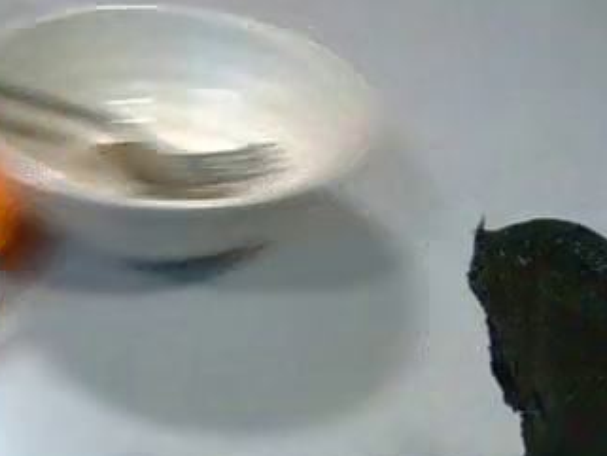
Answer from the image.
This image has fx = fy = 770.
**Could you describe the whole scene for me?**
A shiny white bowl with a blurry fork in it is at the upper left, casting a soft shadow on a pale surface. Part of something orange shows at the left edge, and a very dark object with a ragged edge is at the lower right.

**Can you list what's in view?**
A white bowl, a fork, a ragged-edged dark object, and part of something orange

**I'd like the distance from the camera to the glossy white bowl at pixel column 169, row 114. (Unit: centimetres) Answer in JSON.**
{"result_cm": 34.0}

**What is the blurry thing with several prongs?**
A fork

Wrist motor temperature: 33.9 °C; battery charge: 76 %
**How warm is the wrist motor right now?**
33.9 °C

